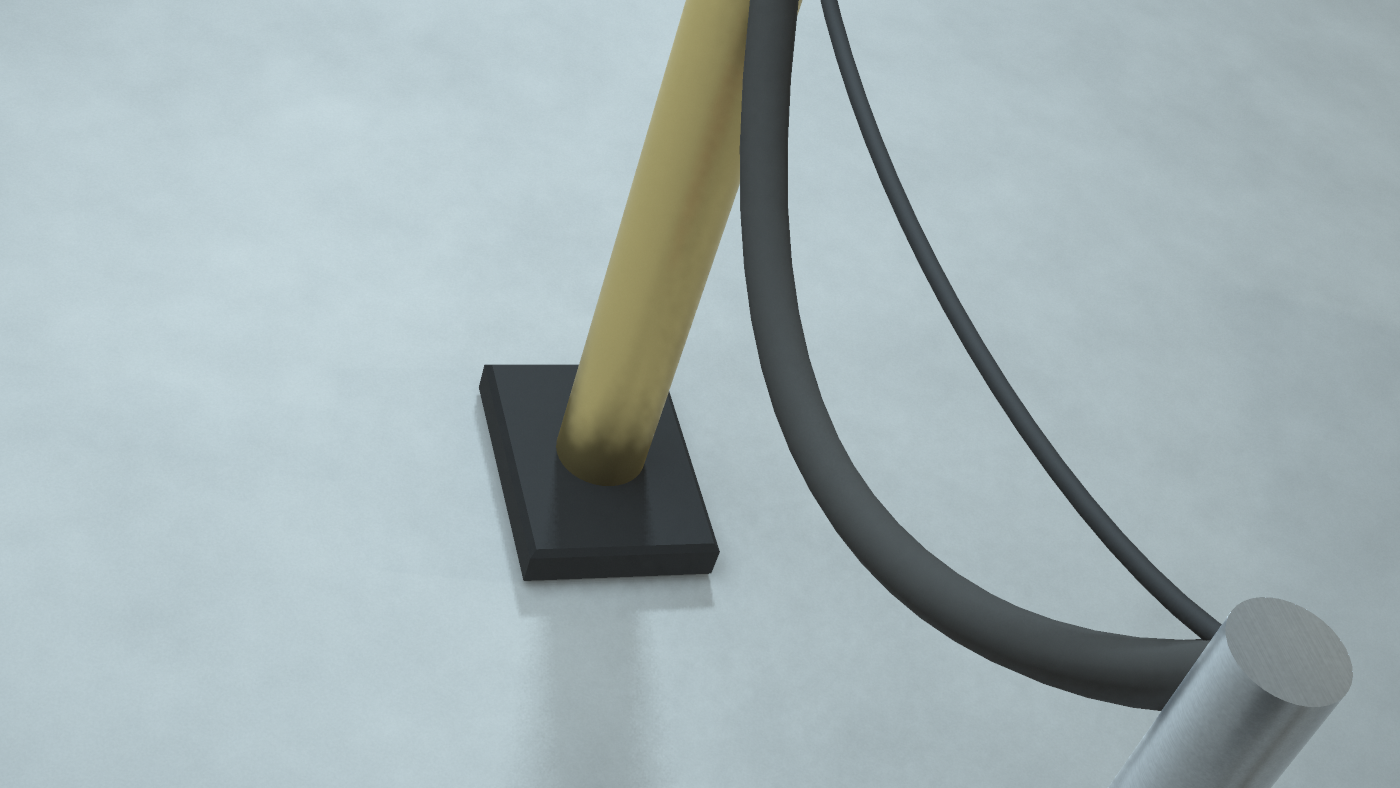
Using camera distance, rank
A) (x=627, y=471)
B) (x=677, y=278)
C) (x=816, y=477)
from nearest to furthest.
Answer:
1. (x=816, y=477)
2. (x=677, y=278)
3. (x=627, y=471)

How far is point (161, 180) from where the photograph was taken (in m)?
0.708

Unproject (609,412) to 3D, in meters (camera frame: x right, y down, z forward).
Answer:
(-0.028, 0.006, 0.616)

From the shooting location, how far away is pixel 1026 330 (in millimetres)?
770

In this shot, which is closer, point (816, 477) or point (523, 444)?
point (816, 477)

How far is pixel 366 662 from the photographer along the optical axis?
58.7 cm

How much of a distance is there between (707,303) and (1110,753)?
0.219 metres

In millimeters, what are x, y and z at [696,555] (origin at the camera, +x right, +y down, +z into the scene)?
(-1, 51, 633)

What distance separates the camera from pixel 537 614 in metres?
0.615

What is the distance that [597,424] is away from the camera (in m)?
0.621

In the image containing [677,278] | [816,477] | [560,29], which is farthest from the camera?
[560,29]

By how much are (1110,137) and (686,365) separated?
0.270 meters

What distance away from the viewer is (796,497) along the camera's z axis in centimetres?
67.8

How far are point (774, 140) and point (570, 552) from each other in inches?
6.61

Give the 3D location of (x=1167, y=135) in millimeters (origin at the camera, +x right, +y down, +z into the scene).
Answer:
(208, -115, 890)

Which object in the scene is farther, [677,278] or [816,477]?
[677,278]

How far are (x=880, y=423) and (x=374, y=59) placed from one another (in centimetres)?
25.0

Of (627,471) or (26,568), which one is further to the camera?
(627,471)

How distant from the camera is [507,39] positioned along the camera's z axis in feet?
2.682

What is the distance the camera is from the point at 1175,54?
94.0 centimetres

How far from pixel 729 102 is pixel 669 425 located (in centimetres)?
16.0

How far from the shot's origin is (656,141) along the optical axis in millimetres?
550

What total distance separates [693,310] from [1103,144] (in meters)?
0.341
